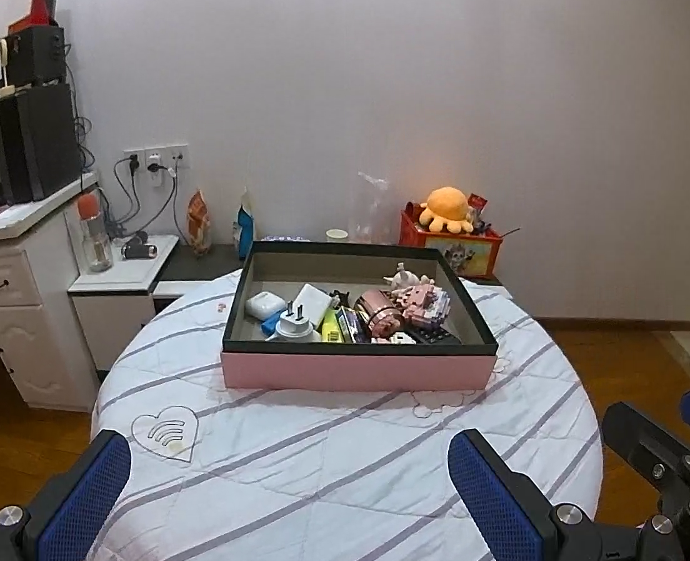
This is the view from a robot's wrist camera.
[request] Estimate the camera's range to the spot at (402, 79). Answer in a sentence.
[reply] Its depth is about 1.20 metres.
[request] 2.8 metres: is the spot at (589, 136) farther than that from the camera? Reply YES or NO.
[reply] NO.
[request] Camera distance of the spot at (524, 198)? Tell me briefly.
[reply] Estimated at 1.46 metres.
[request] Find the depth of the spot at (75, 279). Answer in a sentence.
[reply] I'd estimate 1.05 metres.
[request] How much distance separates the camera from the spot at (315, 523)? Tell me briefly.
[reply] 0.25 metres, roughly.
